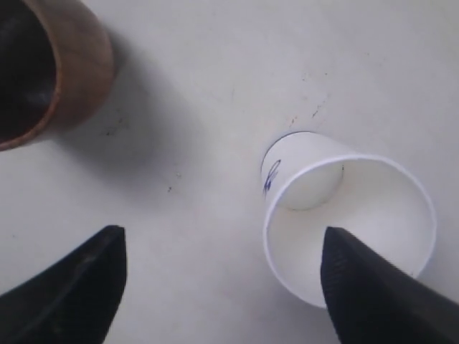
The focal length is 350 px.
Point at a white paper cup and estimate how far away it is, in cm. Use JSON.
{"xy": [320, 184], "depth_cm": 22.5}
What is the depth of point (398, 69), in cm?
21.6
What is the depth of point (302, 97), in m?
0.217
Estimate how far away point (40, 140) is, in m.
0.151
